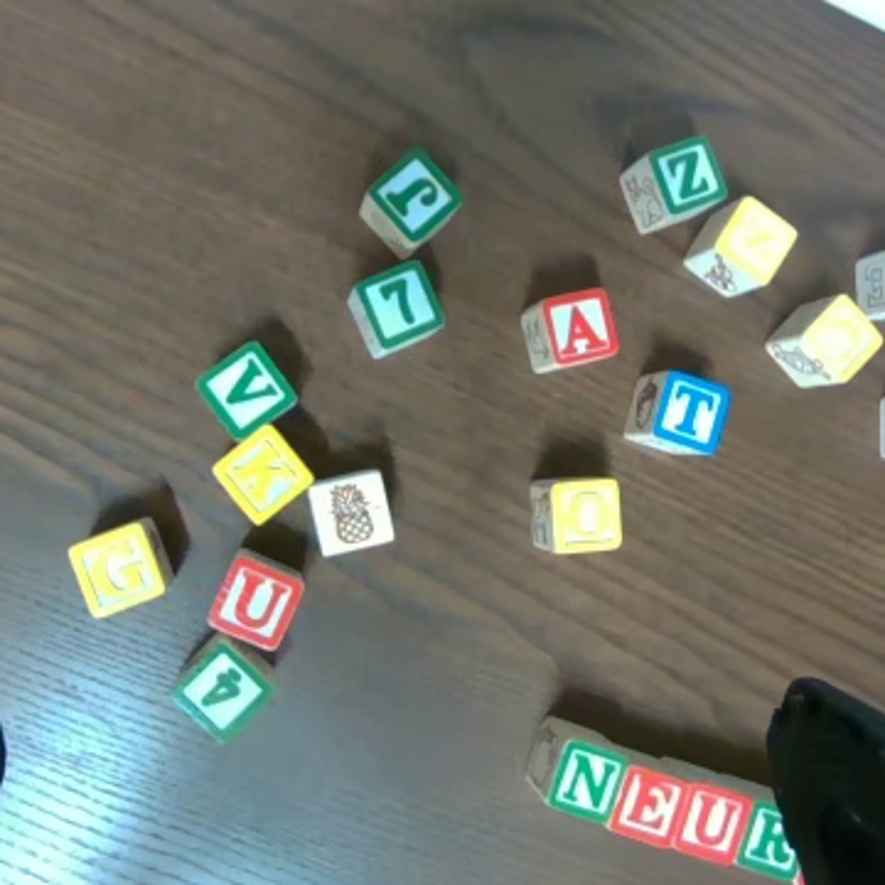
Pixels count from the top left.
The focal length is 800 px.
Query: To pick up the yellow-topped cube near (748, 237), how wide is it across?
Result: Something like 3.6 centimeters.
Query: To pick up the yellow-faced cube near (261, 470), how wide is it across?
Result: Something like 2.9 centimeters.
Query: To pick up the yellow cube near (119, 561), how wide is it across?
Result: Something like 3.5 centimeters.
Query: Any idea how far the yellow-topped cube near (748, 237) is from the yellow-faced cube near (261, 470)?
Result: Close to 23.5 centimeters.
